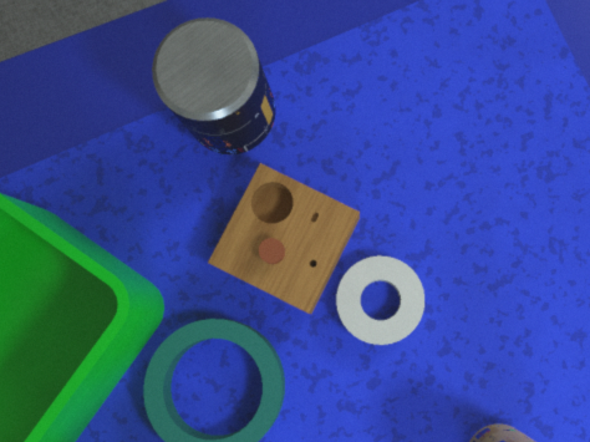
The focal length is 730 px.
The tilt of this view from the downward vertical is 10 degrees.
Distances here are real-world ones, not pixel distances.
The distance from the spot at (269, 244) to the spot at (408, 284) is 4 inches.
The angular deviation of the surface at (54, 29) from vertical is 90 degrees.
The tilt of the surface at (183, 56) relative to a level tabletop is 0 degrees.
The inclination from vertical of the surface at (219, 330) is 90 degrees.
